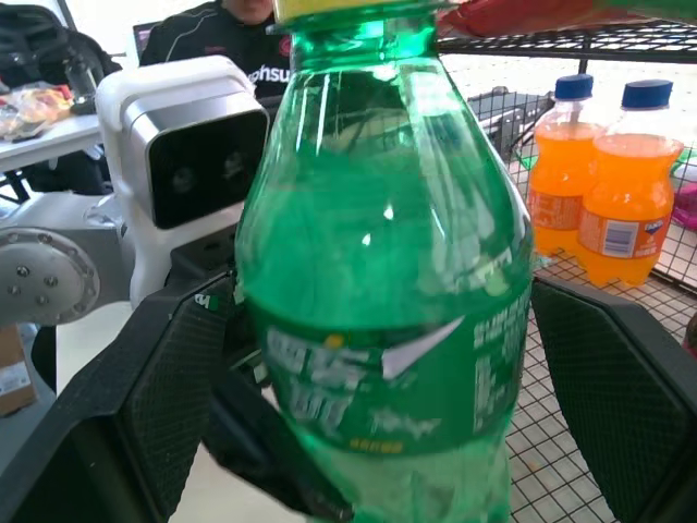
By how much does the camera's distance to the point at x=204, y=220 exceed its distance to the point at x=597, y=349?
7.4 centimeters
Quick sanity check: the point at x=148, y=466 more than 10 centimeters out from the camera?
No
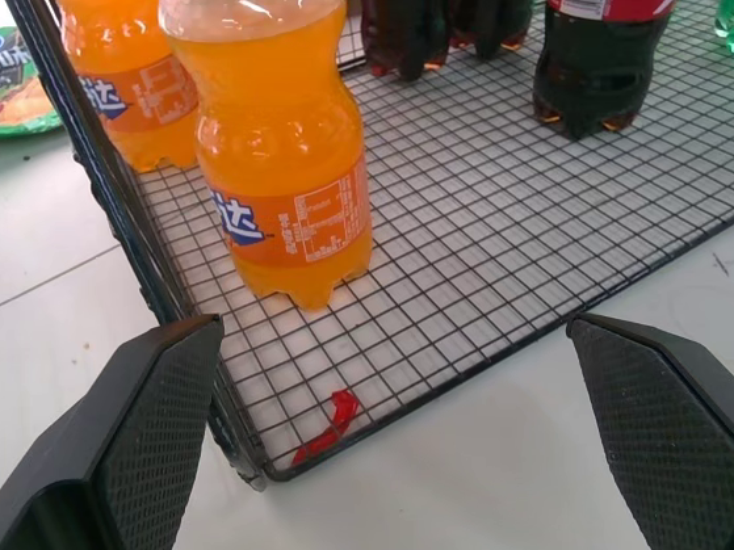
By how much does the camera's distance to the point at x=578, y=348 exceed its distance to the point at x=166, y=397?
3.1 centimeters
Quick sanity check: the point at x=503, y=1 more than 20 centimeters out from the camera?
Yes
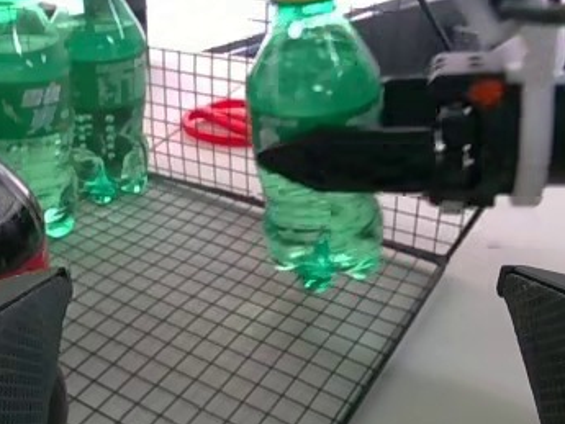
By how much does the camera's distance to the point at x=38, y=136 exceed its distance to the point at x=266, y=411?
5.9 centimeters
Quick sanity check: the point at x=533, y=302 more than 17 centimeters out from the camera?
No
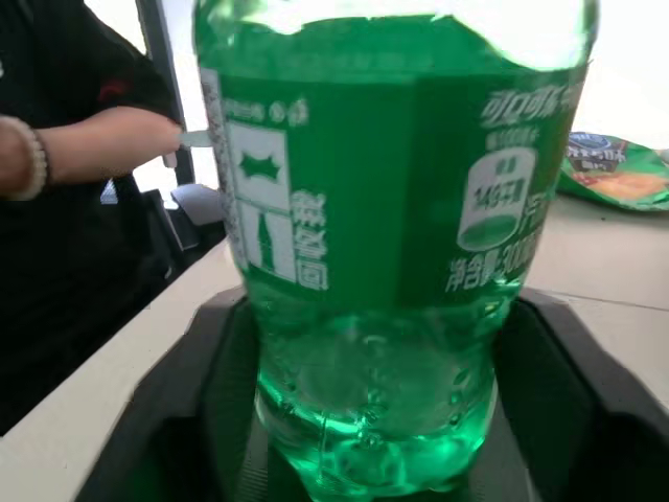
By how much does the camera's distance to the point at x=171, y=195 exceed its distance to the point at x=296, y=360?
66.1 centimeters
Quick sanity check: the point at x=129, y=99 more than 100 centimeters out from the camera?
No
